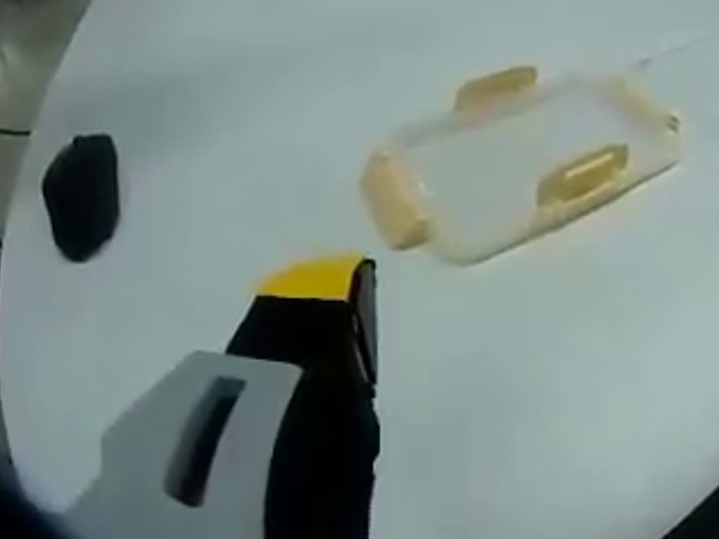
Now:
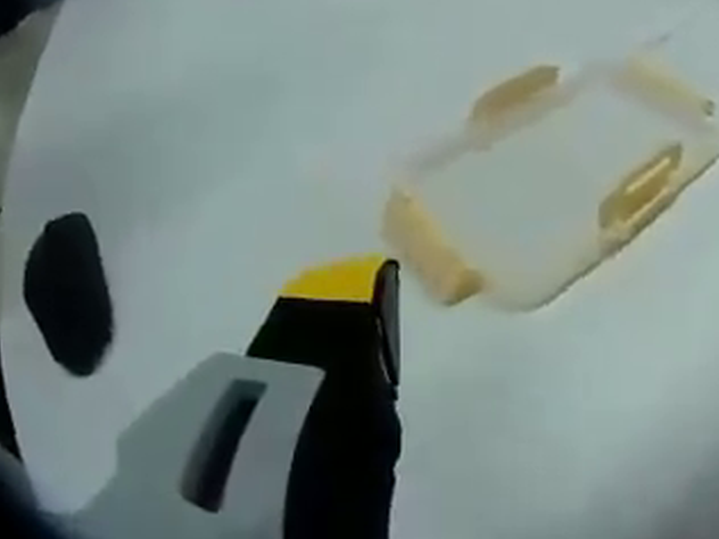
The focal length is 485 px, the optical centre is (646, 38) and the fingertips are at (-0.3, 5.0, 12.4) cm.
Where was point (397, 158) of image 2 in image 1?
[388, 128]
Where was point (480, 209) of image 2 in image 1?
[445, 177]
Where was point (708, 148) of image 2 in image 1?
[665, 158]
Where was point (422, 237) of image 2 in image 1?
[389, 191]
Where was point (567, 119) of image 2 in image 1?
[541, 115]
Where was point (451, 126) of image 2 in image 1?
[441, 106]
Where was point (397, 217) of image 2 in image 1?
[373, 172]
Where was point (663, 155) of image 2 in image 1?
[606, 151]
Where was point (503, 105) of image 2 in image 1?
[486, 95]
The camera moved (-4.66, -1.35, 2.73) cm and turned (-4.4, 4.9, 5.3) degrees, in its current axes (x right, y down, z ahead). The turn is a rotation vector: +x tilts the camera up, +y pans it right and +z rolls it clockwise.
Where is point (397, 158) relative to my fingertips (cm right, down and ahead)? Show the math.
In image 1: (388, 128)
Lens distortion: too large to triangulate
Estimated depth ≈ 24.6 cm
Right of the camera ≈ -14.3 cm
Down from the camera ≈ 6.9 cm
Offset = (right, down, depth) - fingertips = (-14.3, 6.9, 24.6) - (-0.3, 5.0, 12.4) = (-14.0, 1.9, 12.2) cm
Would the fingertips close on that exact spot? no
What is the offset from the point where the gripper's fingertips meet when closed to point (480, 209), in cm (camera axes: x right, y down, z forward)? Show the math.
In image 1: (445, 177)
Lens distortion: too large to triangulate
Estimated depth ≈ 22.6 cm
Right of the camera ≈ -8.5 cm
Down from the camera ≈ 8.7 cm
Offset = (right, down, depth) - fingertips = (-8.5, 8.7, 22.6) - (-0.3, 5.0, 12.4) = (-8.2, 3.7, 10.2) cm
Would the fingertips close on that exact spot? no
